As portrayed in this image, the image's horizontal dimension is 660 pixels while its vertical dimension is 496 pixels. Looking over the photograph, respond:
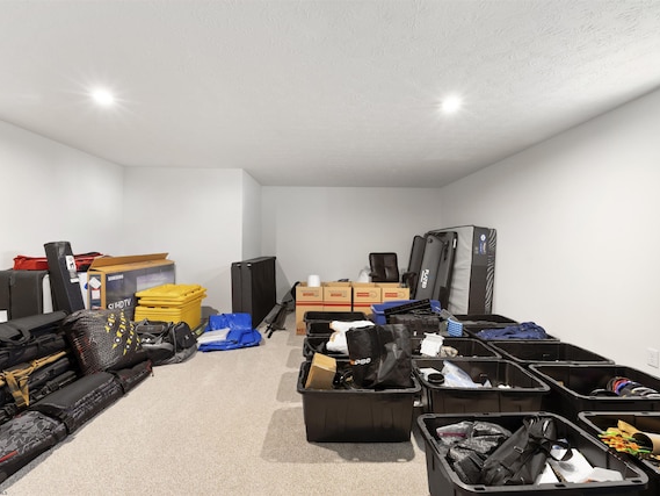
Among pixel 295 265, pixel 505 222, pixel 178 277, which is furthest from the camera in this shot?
pixel 295 265

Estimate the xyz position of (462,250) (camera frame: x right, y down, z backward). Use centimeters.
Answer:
(212, 4, -479)

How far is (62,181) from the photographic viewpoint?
3622 millimetres

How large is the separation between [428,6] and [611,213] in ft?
8.00

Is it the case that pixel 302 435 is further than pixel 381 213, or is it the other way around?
pixel 381 213

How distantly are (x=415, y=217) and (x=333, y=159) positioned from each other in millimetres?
2867

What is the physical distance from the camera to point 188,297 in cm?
388

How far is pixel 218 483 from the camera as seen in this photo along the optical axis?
5.29ft

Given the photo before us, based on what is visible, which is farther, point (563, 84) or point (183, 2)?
point (563, 84)

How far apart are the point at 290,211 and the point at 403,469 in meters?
5.17

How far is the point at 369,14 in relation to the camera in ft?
5.00

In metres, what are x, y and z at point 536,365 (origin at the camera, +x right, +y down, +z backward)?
(1.53, 0.87, -2.22)

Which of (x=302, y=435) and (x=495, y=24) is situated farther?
(x=302, y=435)

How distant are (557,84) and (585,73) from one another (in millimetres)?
160

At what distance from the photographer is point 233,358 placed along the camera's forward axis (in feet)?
11.0

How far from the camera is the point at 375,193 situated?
6.37 metres

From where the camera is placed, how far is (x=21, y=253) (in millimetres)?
3123

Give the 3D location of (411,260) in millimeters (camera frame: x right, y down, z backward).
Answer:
(1691, 270, -6230)

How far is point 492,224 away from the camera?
443 centimetres

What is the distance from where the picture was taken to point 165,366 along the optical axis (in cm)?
314

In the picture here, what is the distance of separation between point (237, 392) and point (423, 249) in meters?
4.41

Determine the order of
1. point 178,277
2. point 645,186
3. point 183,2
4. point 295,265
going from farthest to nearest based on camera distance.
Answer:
point 295,265 → point 178,277 → point 645,186 → point 183,2

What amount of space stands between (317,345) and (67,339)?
2.16 meters
